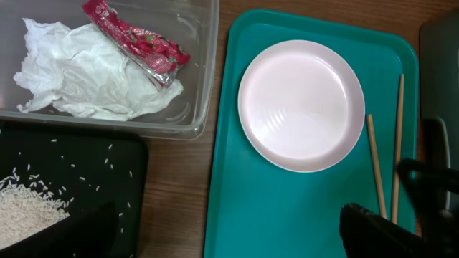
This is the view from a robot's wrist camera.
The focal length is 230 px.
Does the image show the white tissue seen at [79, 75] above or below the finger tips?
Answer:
above
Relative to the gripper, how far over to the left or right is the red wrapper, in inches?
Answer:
3.6 to the left
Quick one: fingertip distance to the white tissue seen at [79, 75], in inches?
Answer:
10.8
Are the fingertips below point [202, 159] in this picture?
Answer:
yes
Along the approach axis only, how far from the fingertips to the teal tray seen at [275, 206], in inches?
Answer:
6.9
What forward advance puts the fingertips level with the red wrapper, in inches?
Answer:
9.0
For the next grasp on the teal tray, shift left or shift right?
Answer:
right
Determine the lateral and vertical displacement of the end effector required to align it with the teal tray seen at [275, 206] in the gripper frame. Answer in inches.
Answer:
2.5 to the right / 6.6 down
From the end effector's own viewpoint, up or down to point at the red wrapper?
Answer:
up
